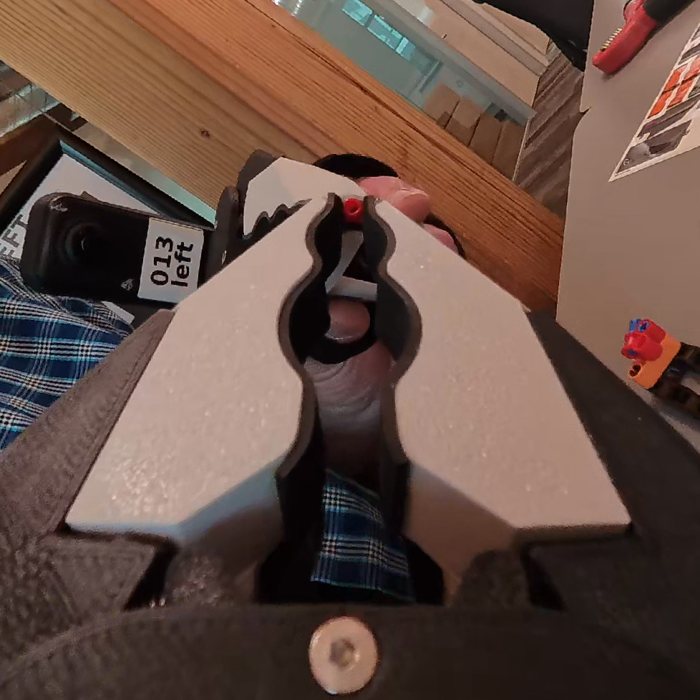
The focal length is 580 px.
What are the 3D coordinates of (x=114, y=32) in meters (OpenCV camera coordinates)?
(-0.229, -0.314, 0.518)

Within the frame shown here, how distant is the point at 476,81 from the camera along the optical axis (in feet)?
13.194

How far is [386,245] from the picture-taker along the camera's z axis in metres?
0.113

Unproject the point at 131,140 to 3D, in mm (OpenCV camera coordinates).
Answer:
(-243, -240, 613)

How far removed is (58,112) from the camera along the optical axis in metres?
3.232

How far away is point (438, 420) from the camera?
0.257 feet

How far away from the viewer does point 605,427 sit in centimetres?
7.8

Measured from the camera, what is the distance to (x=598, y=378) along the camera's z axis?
0.276ft

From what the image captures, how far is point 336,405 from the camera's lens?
30.2 cm

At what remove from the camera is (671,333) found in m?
0.251

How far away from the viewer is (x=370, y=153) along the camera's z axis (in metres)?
0.557
